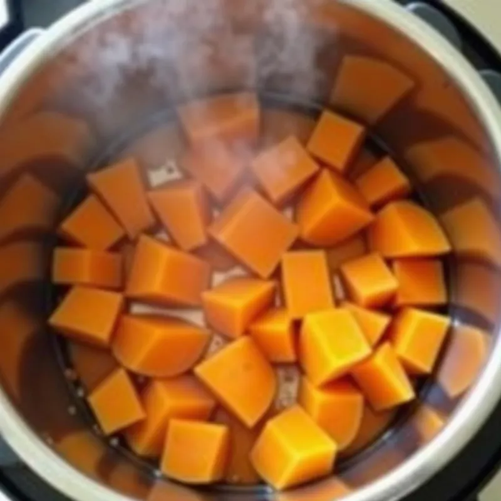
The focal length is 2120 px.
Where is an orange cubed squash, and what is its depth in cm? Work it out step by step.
Pixel: (158, 345)
Endpoints: (111, 342), (204, 347)
Apparent size = √((204 − 111)² + (347 − 342)²) = 93 px
Real size ≈ 4.5 cm
Distance from the camera = focal length × real size / apparent size = 2120 × 4.5 / 93 = 102.6 cm
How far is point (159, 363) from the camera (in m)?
1.035
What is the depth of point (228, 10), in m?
1.005
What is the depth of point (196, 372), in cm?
102.9
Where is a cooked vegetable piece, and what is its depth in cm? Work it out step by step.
Pixel: (240, 379)
Endpoints: (222, 349), (262, 416)
Apparent size = √((262 − 222)² + (416 − 349)²) = 78 px
Real size ≈ 3.8 cm
Distance from the camera = focal length × real size / apparent size = 2120 × 3.8 / 78 = 103.3 cm
